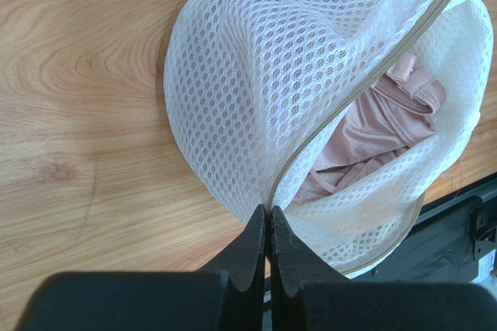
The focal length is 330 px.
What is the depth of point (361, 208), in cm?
19.3
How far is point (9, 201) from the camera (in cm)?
15.9
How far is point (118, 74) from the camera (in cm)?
17.2
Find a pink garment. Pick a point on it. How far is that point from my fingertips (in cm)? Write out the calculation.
Where the fingertips would meet: pixel (269, 212), depth: about 14.9 cm
Pink garment: pixel (374, 131), depth: about 21.0 cm
Ahead = object depth - fingertip depth = 21.0 - 14.9 = 6.1 cm
Right of the fingertips: about 6.8 cm
Down from the fingertips: about -4.5 cm
Straight-line distance = sqrt(ahead^2 + right^2 + down^2) = sqrt(6.1^2 + 6.8^2 + (-4.5)^2) = 10.2 cm
